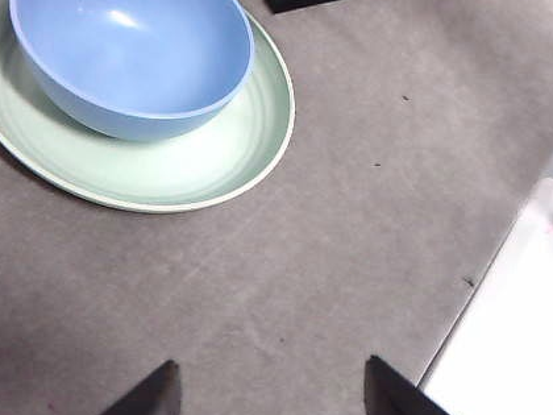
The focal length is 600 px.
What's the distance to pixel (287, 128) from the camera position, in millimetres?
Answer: Approximately 400 millimetres.
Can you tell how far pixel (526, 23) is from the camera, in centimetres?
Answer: Approximately 62 centimetres.
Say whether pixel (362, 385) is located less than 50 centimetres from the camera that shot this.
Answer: Yes.
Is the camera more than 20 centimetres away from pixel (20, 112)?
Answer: Yes.
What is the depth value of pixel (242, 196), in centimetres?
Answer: Approximately 39 centimetres.
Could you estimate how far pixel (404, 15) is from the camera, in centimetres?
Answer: Approximately 55 centimetres.
